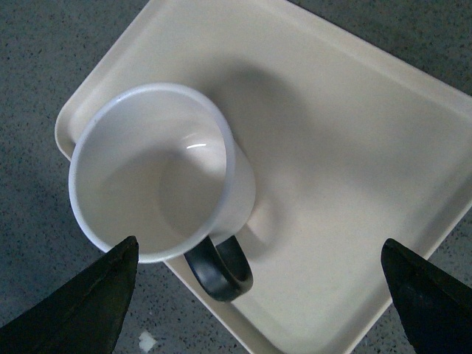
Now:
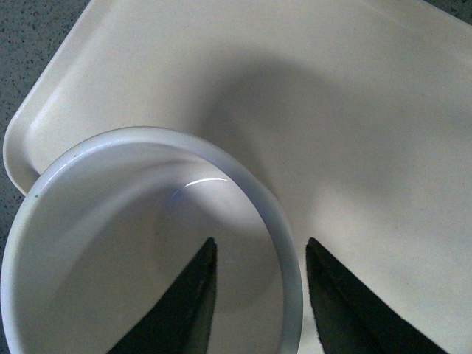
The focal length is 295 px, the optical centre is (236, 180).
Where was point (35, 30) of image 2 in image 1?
[85, 48]
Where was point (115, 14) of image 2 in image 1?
[143, 37]
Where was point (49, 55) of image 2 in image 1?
[93, 63]
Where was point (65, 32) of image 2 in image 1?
[106, 49]
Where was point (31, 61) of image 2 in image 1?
[79, 69]
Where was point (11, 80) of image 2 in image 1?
[64, 81]
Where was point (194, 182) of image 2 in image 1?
[191, 150]
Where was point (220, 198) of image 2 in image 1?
[208, 160]
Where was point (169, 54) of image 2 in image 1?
[179, 64]
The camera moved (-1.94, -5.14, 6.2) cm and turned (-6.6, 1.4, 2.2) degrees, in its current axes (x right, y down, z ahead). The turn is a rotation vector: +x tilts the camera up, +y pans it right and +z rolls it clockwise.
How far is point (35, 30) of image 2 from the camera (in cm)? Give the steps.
In image 1: (85, 48)
Lens distortion: small
Without the rotation = (85, 48) rotated by (6.6, -1.4, -2.2) degrees = (60, 9)
Parallax in x = 60 - 35 = 25 px
Pixels from centre = 60 - 236 = -176 px
Depth = (focal length × move right - pixels from centre × move ahead) / parallax = (295 × (-1.94) - (-176) × 6.2) / 25 = (-572.3 - (-1091.2)) / 25 = 518.9 / 25 = 20.8 cm
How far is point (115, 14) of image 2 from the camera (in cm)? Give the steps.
In image 1: (143, 37)
Lens distortion: small
Without the rotation = (143, 37) rotated by (6.6, -1.4, -2.2) degrees = (122, -5)
Parallax in y = -5 - 14 = -19 px
Pixels from centre = -5 - 180 = -185 px
Depth = (focal length × move down - pixels from centre × move ahead) / parallax = (295 × (-5.14) - (-185) × 6.2) / (-19) = (-1516.3 - (-1147)) / (-19) = -369.3 / (-19) = 19.4 cm
